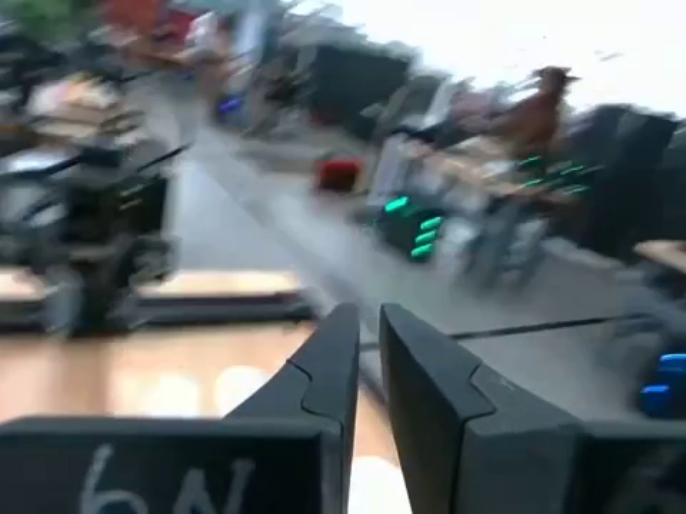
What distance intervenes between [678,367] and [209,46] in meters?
4.39

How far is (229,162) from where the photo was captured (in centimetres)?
457.3

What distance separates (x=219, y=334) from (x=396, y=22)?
3.97 metres

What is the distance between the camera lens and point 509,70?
3.75m

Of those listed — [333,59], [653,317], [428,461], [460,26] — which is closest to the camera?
[428,461]

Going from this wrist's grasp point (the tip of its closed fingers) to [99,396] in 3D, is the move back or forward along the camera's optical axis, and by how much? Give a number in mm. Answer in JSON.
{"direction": "forward", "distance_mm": 463}

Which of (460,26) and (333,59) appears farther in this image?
(333,59)

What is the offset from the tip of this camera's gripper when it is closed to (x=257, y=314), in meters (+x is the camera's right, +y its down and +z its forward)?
(-0.156, 0.084, 0.709)

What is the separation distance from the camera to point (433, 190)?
3.38 m

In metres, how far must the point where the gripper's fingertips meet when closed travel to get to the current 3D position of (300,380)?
0.04

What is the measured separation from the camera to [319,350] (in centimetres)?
8.3

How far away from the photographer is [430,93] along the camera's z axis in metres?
3.93

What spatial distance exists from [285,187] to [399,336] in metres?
4.16

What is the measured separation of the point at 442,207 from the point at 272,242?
1.23 metres

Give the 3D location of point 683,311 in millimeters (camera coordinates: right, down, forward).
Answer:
(1697, 275, 2398)

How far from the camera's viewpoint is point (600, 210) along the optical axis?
141.97 inches

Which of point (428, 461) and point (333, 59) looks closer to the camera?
point (428, 461)

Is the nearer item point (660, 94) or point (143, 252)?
point (143, 252)

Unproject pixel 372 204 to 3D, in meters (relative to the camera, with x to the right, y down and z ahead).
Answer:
(0.230, -0.421, 3.792)

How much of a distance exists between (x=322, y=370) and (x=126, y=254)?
493mm

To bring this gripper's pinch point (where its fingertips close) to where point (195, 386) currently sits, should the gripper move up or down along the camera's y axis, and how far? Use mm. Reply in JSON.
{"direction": "down", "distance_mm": 163}

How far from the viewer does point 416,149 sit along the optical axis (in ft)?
11.34

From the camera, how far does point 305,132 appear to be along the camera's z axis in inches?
175.78

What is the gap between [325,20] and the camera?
4172 mm

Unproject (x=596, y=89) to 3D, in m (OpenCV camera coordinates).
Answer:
(1.870, -1.242, 3.523)

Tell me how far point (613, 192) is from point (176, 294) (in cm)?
361.1

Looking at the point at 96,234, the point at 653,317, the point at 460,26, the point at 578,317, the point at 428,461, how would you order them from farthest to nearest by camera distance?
the point at 460,26 → the point at 578,317 → the point at 653,317 → the point at 96,234 → the point at 428,461
